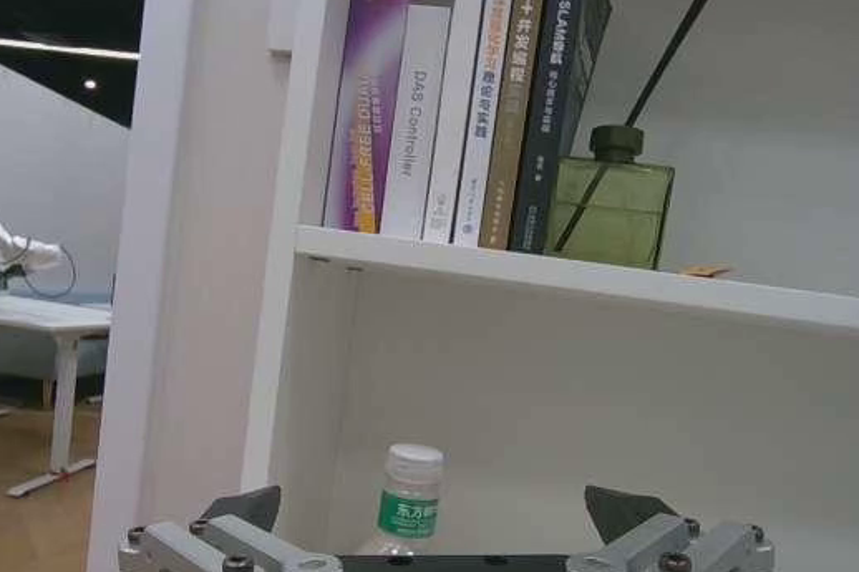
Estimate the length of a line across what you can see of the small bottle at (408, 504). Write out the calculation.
Actual size ≈ 4.0 cm
Opposite edges: (381, 497), (437, 513)
Apparent size = sqrt((437 - 381)^2 + (513 - 497)^2) = 58 px
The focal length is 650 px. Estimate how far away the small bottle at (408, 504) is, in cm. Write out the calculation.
Depth = focal length * actual size / apparent size = 650 * 4.0 / 58 = 44.8 cm
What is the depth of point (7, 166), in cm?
406.2
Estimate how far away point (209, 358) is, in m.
0.691
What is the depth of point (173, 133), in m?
0.668
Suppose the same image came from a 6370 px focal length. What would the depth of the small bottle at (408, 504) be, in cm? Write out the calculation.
Depth = focal length * actual size / apparent size = 6370 * 4.0 / 58 = 439.3 cm
